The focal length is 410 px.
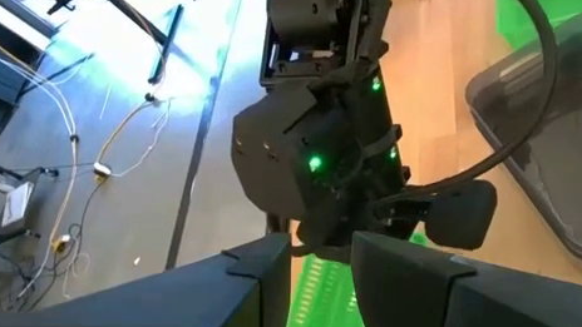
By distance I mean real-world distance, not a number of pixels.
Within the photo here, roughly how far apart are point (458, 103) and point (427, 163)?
0.097 m

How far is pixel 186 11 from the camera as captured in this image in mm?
3879

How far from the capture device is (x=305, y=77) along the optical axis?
255 mm

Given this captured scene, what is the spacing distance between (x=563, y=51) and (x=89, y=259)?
2.972 meters

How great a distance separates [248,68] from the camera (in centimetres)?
282.0

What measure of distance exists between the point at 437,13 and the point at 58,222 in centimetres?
342.5

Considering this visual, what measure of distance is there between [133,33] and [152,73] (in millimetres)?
1011

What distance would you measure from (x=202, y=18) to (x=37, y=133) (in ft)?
7.769

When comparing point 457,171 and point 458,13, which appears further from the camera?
point 458,13

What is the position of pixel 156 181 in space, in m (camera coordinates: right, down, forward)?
(-0.929, 0.123, 2.776)

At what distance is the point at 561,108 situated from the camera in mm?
447

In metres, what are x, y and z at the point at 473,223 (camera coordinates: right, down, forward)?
(0.125, 0.041, 0.277)

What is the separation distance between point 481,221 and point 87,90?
4637mm

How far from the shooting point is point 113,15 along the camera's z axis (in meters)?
4.805

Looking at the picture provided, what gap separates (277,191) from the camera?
0.841 feet

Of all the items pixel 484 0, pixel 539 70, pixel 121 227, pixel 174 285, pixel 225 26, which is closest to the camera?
pixel 174 285

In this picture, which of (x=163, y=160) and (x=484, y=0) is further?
(x=163, y=160)

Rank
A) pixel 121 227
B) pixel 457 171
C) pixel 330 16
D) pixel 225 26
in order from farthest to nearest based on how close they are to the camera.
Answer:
1. pixel 225 26
2. pixel 121 227
3. pixel 457 171
4. pixel 330 16

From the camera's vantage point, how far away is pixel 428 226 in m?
0.295

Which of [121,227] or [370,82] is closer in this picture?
[370,82]

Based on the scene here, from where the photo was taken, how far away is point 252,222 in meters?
2.094

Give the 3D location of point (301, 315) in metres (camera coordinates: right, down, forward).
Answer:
(0.012, 0.177, 0.466)

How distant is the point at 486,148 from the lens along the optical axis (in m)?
0.500
